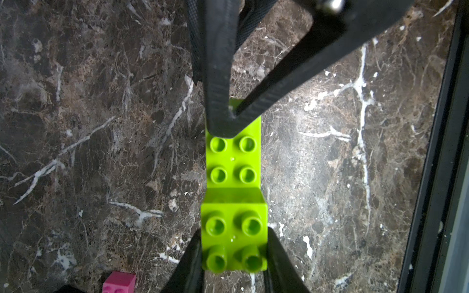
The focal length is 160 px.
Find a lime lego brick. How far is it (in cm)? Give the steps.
Pixel: (233, 209)
Opposite edges: (205, 195), (262, 194)
Size in the image = √((262 - 205)² + (195 - 194)²) = 57 px
Real size ≈ 2.9 cm
Depth = focal length × real size / size in the image = 160 × 2.9 / 57 = 8.1 cm
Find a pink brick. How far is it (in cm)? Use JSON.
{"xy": [119, 283], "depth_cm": 20.6}
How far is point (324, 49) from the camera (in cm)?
5.8
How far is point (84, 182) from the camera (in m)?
0.217
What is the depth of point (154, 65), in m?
0.214
